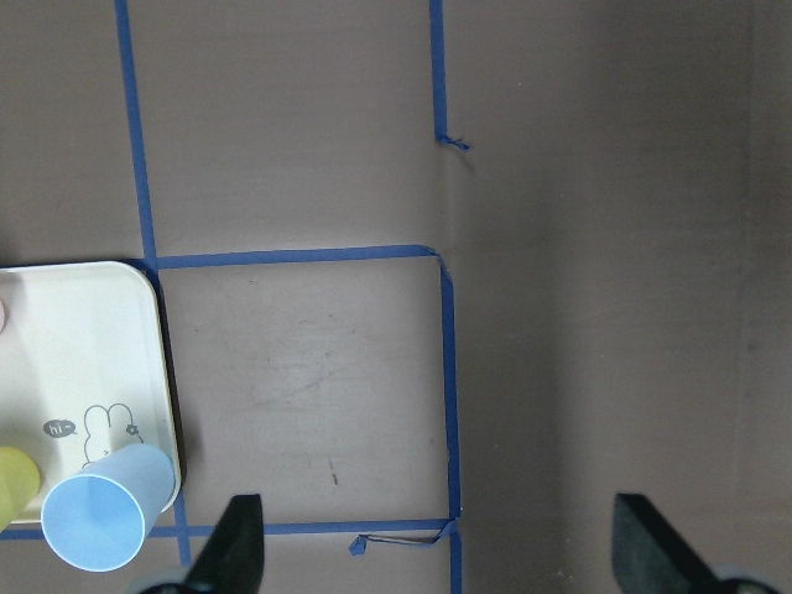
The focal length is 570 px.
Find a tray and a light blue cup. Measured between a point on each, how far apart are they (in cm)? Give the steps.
Tray: pixel (83, 376), depth ≈ 48.5 cm
Light blue cup: pixel (100, 514), depth ≈ 46.7 cm
Difference across the image ≈ 11.2 cm
Depth difference = 48.5 − 46.7 = 1.8 cm
Total distance = √(difference across the image² + depth difference²) = √(11.2² + 1.8²) = 11.3 cm
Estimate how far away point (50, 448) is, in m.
0.497
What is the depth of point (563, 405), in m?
0.479
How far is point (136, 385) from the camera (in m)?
0.484
